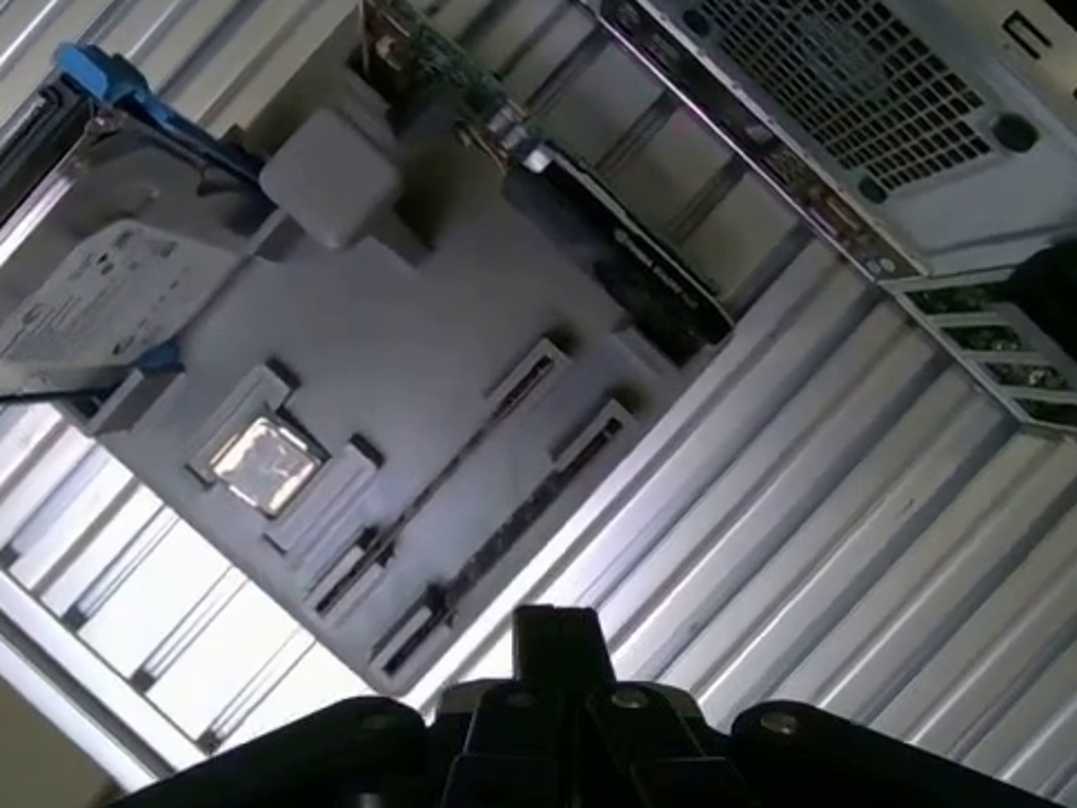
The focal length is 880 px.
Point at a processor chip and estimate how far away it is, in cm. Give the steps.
Location: (268, 461)
Edges: (239, 496), (292, 430)
Size in the image = √((292 - 239)² + (496 - 430)²) = 85 px
True size ≈ 3.5 cm
Distance = focal length × true size / size in the image = 880 × 3.5 / 85 = 36.2 cm
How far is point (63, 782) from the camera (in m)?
1.196
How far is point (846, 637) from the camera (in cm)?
37.1
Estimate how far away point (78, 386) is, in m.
0.318
